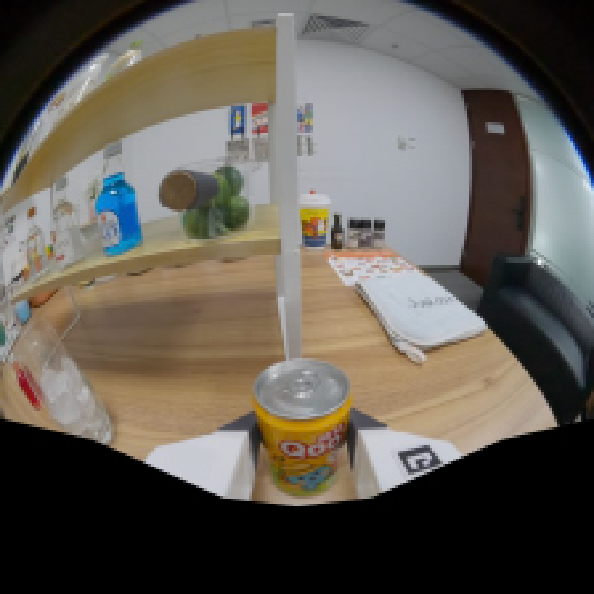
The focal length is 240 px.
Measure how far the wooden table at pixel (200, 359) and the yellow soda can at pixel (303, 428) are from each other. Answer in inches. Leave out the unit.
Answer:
8.2
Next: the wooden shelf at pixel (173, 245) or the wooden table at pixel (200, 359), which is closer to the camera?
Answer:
wooden shelf
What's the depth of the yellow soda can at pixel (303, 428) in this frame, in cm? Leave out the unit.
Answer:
9.7
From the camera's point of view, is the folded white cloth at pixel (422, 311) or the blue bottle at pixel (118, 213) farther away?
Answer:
folded white cloth
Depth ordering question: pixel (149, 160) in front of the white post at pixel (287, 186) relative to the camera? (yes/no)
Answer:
no
